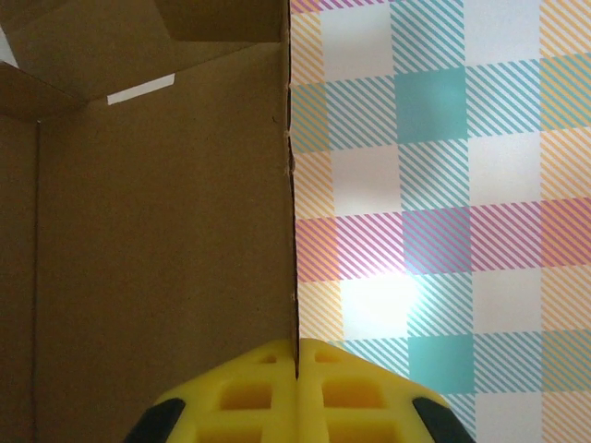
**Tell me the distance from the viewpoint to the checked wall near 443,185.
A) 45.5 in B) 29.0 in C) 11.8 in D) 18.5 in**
D)

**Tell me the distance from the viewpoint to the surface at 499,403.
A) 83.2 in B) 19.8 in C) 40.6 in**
B)

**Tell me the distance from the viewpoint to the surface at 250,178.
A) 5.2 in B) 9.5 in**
A)

